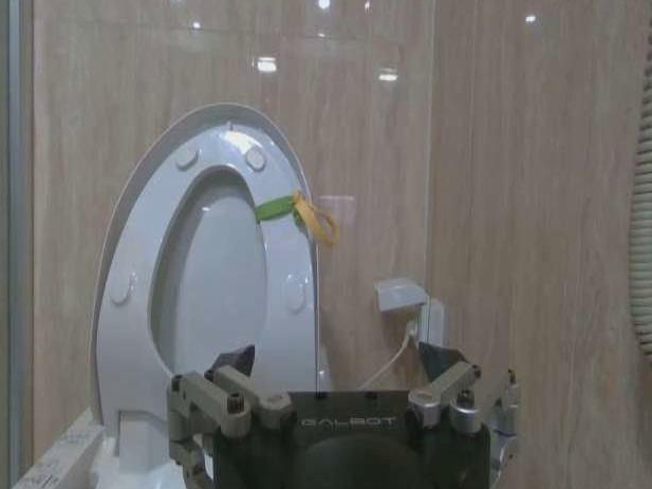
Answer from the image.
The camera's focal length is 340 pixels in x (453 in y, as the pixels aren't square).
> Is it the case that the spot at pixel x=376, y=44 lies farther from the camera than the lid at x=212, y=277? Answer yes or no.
Yes
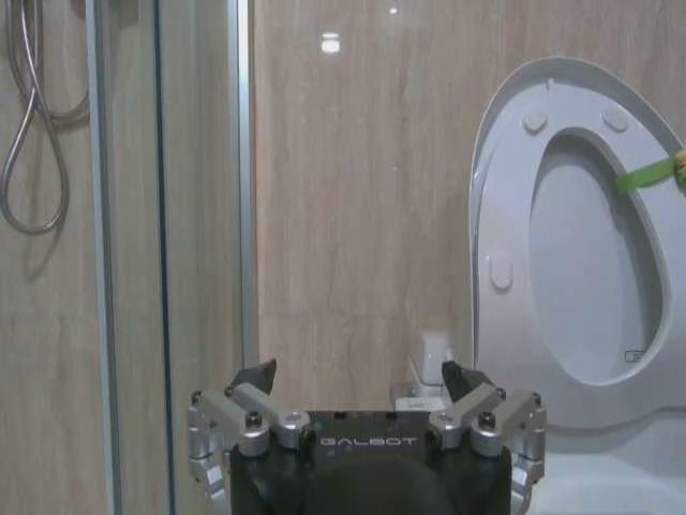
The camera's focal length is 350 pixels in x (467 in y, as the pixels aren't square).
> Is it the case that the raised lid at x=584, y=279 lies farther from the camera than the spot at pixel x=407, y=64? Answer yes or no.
No
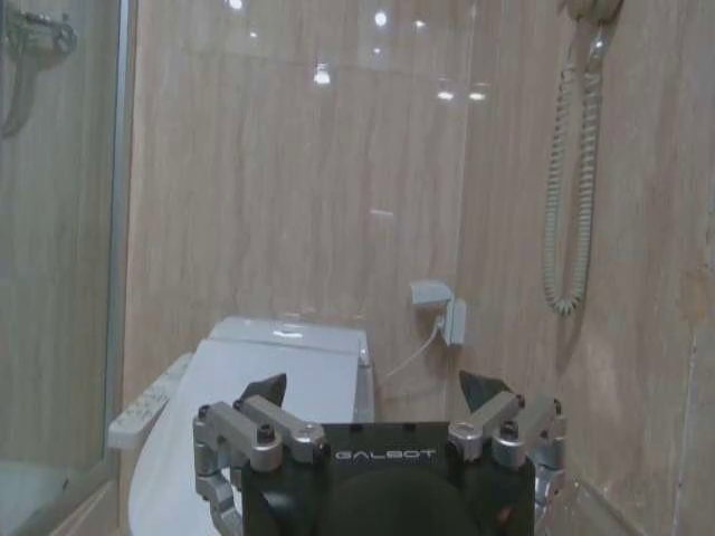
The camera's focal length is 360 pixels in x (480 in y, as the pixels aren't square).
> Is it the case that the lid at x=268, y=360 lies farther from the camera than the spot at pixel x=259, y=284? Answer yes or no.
No
